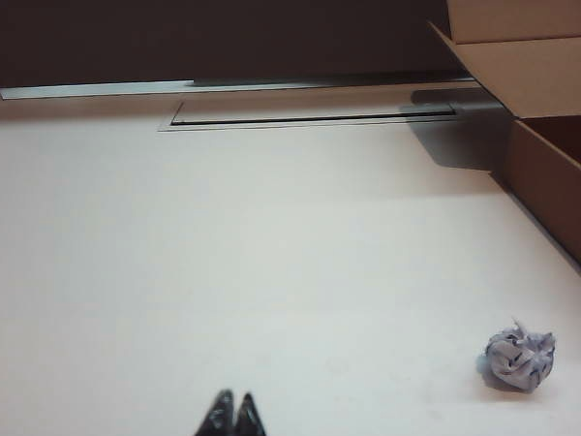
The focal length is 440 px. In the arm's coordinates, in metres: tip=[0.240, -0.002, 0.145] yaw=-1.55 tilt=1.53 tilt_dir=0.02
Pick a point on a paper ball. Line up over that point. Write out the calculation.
Paper ball: pixel (520, 358)
Spot straight below the gripper: below the image
Error right in the image ≈ 0.129 m
Error up in the image ≈ 0.104 m
Image right, in the arm's axes = (cos(yaw), sin(yaw)) = (cos(-1.55), sin(-1.55)) = (0.021, -1.000)
Image up, in the arm's axes = (-sin(yaw), cos(yaw)) = (1.000, 0.021)
Move = error right × image right + error up × image up = 0.129 × (0.021, -1.000) + 0.104 × (1.000, 0.021) = (0.107, -0.127) m
Target = tip + move = (0.240, -0.002) + (0.107, -0.127) = (0.347, -0.129) m
Length of the move = √(0.107² + (-0.127)²) = 0.166 m
Lined up before the move (within 0.02 m)? 0.166 ≥ 0.02, so no
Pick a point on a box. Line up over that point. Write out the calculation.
Box: pixel (542, 184)
Spot straight below the gripper: below the image
Error right in the image ≈ 0.216 m
Error up in the image ≈ 0.267 m
Image right, in the arm's axes = (cos(yaw), sin(yaw)) = (cos(-1.55), sin(-1.55)) = (0.021, -1.000)
Image up, in the arm's axes = (-sin(yaw), cos(yaw)) = (1.000, 0.021)
Move = error right × image right + error up × image up = 0.216 × (0.021, -1.000) + 0.267 × (1.000, 0.021) = (0.272, -0.210) m
Target = tip + move = (0.240, -0.002) + (0.272, -0.210) = (0.512, -0.212) m
Length of the move = √(0.272² + (-0.210)²) = 0.344 m
Lined up before the move (within 0.02 m)? 0.344 ≥ 0.02, so no
